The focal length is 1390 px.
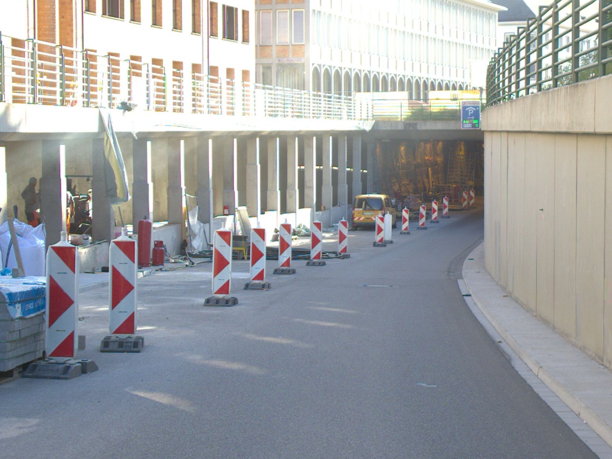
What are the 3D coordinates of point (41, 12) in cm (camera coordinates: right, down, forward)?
(-1097, -893, 5804)

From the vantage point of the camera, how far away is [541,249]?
19494mm

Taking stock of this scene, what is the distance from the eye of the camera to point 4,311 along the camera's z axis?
11.9 m

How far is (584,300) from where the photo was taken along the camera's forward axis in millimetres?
14765

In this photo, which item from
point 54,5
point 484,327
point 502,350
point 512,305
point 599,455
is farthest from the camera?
point 54,5

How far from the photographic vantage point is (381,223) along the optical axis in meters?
67.8

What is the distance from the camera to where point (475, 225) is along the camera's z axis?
73021 millimetres

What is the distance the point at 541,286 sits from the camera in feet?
63.7

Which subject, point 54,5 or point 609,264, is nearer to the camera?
point 609,264

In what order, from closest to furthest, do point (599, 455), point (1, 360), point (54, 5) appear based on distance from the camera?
point (599, 455) → point (1, 360) → point (54, 5)

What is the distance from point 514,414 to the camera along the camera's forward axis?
10.7 meters

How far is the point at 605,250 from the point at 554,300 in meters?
4.71

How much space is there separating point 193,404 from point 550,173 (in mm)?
8496

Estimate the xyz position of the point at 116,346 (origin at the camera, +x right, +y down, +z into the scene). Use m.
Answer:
(-2.01, 1.24, 14.86)

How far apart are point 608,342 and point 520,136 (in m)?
11.8

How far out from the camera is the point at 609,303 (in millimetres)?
12983

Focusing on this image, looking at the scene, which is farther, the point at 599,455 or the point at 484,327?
the point at 484,327

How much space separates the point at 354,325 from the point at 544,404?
7874 millimetres

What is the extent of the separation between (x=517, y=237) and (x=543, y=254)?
5.49m

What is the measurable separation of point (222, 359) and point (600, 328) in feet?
12.5

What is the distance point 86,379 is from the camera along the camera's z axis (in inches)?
497

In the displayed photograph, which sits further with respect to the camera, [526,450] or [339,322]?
[339,322]

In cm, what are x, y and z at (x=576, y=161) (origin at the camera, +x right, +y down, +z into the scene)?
(303, -76, 1558)
